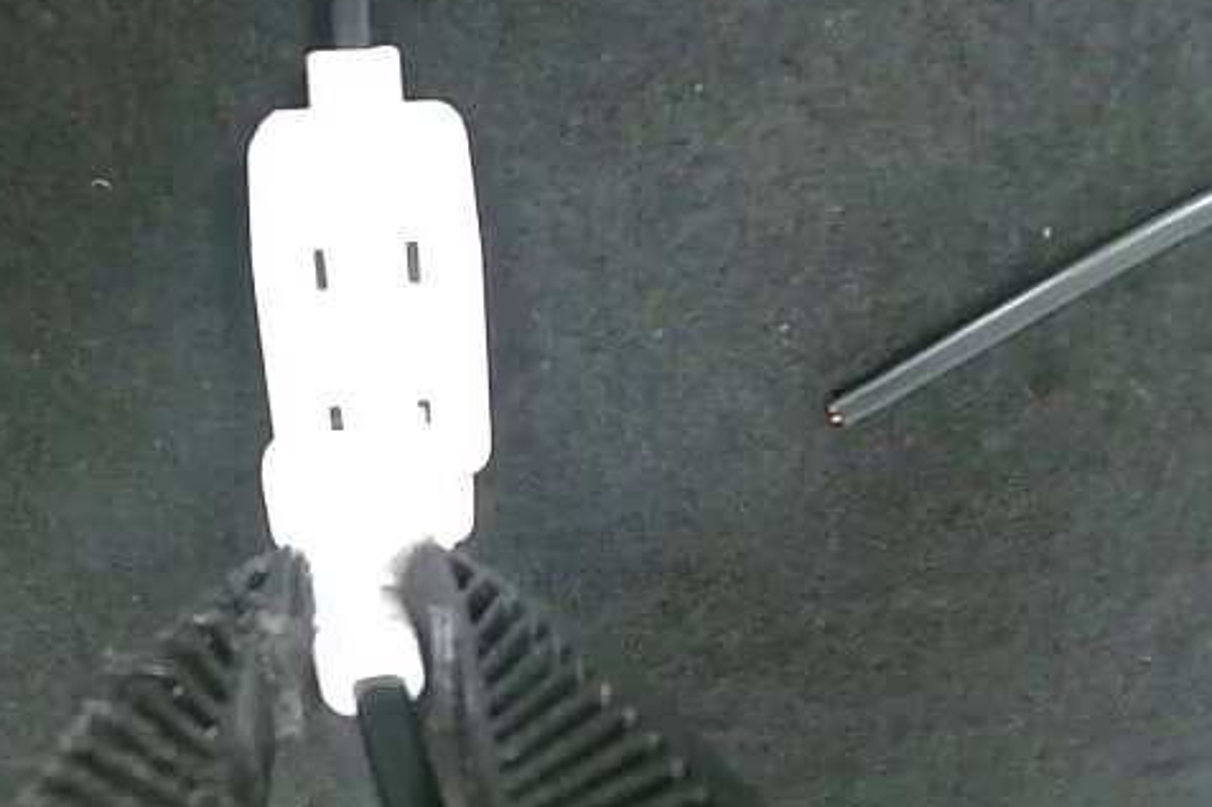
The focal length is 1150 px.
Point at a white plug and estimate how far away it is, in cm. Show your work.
Location: (365, 227)
Opposite edges: (356, 50), (388, 676)
Span in pixels = √((388 - 356)² + (676 - 50)²) = 627 px
Physical span ≈ 7.7 cm
Distance from the camera = focal length × physical span / span in pixels = 1150 × 7.7 / 627 = 14.1 cm
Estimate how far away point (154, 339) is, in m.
0.171
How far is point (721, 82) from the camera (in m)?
0.156
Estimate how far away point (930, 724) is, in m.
0.204
